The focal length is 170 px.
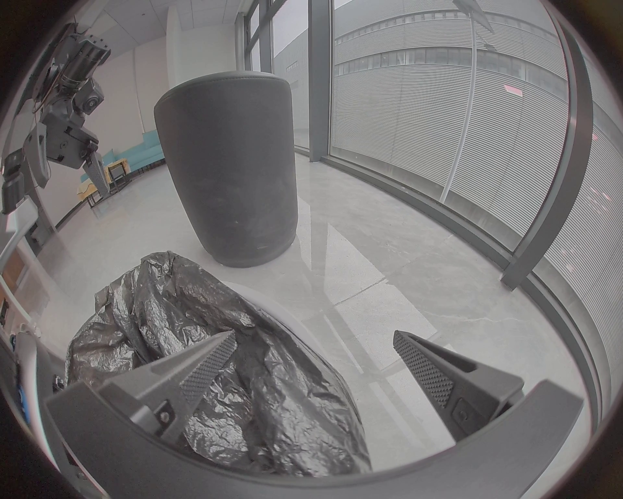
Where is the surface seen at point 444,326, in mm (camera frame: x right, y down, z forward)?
(316, 182, 315)

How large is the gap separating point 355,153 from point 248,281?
3.608 feet

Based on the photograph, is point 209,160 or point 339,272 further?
point 339,272

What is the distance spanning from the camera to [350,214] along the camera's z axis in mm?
679

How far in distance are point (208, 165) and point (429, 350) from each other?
14.59 inches

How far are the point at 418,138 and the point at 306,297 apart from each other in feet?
2.894

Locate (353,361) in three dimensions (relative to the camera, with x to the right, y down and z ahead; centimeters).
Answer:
(8.1, 21.6, 28.5)

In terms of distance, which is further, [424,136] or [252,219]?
[424,136]

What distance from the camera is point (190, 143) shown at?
224 millimetres

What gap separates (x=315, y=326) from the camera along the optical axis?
13.44 inches

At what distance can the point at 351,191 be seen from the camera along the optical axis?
2.820 feet

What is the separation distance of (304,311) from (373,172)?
3.173ft

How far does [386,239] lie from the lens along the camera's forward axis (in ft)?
1.820

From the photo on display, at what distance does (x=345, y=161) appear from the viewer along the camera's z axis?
3.816 feet

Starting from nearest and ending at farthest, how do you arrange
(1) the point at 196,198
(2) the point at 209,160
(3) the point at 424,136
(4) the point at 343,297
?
(2) the point at 209,160
(1) the point at 196,198
(4) the point at 343,297
(3) the point at 424,136

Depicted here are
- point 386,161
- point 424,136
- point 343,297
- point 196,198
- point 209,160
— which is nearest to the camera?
point 209,160

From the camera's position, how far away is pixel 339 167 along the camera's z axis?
1.146m

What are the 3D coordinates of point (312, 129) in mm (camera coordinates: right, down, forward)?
(6, -955, 1165)

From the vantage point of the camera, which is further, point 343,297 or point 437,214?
point 437,214

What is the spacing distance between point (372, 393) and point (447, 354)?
0.286 metres

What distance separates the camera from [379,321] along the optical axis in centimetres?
34.4

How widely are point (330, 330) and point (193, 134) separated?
0.454 m

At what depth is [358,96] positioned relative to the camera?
82.5 centimetres
